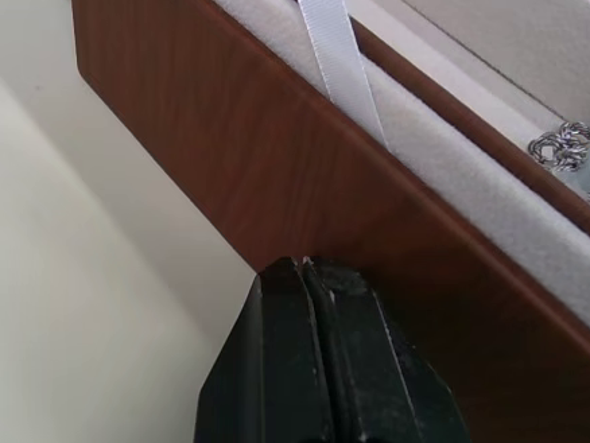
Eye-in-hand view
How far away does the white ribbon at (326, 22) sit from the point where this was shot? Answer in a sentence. That's 7.6 cm.
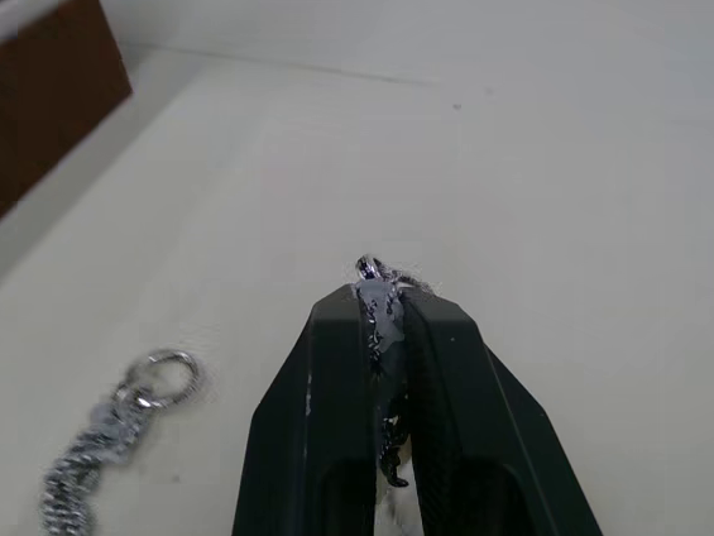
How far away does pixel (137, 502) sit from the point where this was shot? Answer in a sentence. That's 11.2 cm.
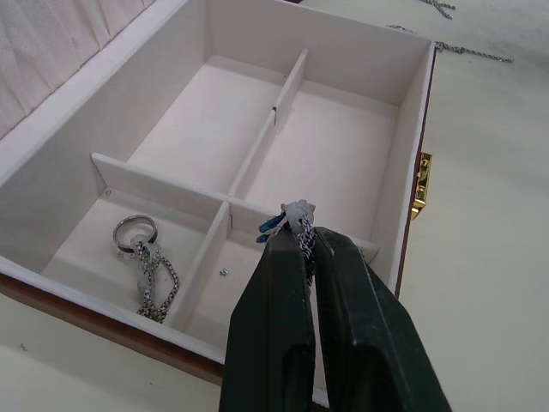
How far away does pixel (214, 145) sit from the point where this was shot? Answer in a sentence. That's 21.7 cm.
